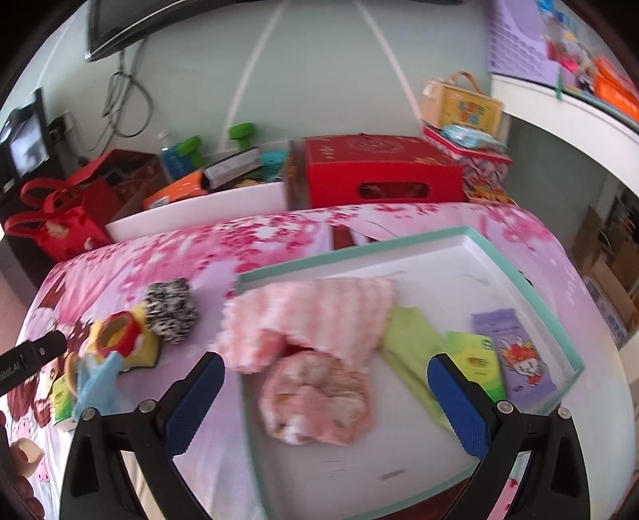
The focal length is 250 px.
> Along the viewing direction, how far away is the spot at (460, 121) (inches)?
roughly 18.2 inches
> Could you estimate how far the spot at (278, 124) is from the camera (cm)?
roughly 55.2 centimeters
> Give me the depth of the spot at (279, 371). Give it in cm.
roughly 14.4 centimeters
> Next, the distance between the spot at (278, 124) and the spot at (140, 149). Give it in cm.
roughly 43.7 centimeters
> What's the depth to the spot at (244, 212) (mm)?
roughly 391 millimeters
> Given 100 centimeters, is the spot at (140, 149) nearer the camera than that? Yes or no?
yes
